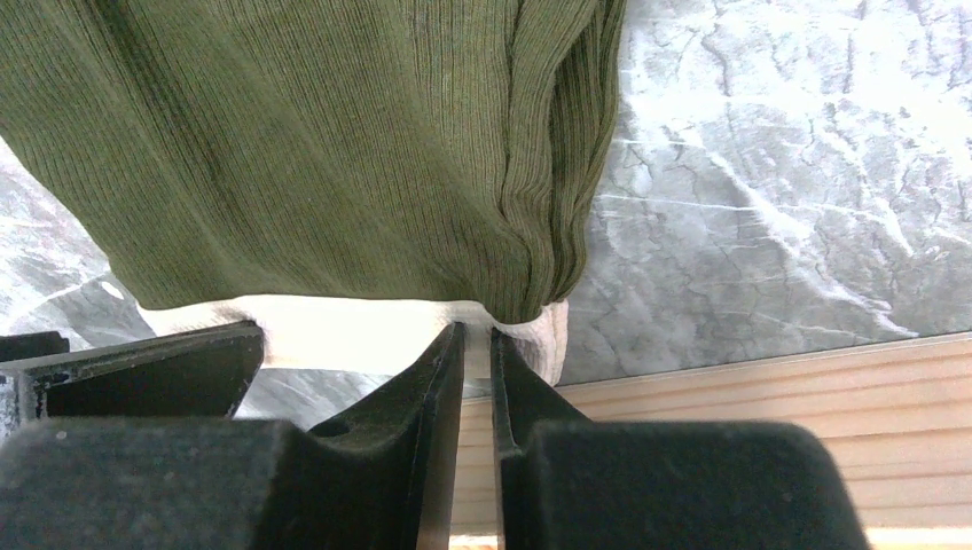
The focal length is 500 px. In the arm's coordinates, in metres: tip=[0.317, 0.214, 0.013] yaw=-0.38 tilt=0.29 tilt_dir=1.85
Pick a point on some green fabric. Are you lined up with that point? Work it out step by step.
Green fabric: at (315, 148)
Where the gripper would land: (480, 321)
Error right in the image ~ -0.037 m
Error up in the image ~ 0.057 m
Image right, in the arm's axes = (cos(yaw), sin(yaw)) = (cos(-0.38), sin(-0.38)) = (0.929, -0.371)
Image up, in the arm's axes = (-sin(yaw), cos(yaw)) = (0.371, 0.929)
Move = error right * image right + error up * image up = -0.037 * (0.929, -0.371) + 0.057 * (0.371, 0.929) = (-0.013, 0.067) m
New position = tip + move = (0.317, 0.214) + (-0.013, 0.067) = (0.304, 0.281) m
Distance to move = sqrt((-0.013)**2 + 0.067**2) = 0.068 m
Lined up (within 0.02 m)? 0.068 >= 0.02, so no
